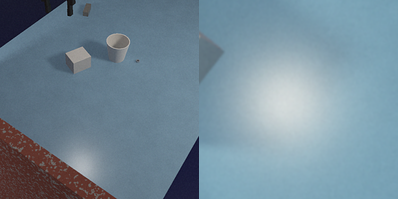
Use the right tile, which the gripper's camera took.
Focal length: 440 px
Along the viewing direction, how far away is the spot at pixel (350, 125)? 0.268 m from the camera.
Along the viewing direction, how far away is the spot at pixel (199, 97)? 0.275 m from the camera.
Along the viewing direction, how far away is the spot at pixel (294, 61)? 0.271 m from the camera.
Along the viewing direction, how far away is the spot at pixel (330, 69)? 0.270 m from the camera.
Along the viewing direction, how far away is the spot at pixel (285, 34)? 0.272 m from the camera.
